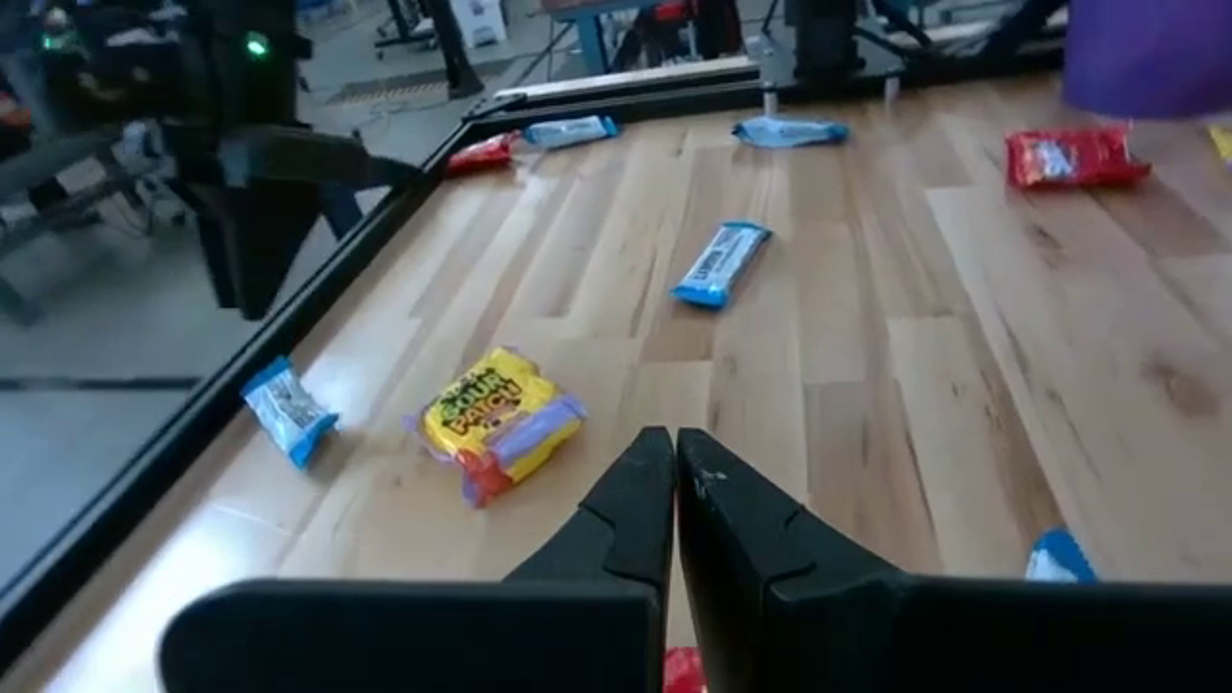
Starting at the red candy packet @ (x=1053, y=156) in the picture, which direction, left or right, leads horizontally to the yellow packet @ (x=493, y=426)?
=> left
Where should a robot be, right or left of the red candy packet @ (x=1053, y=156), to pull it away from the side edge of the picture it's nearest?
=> left
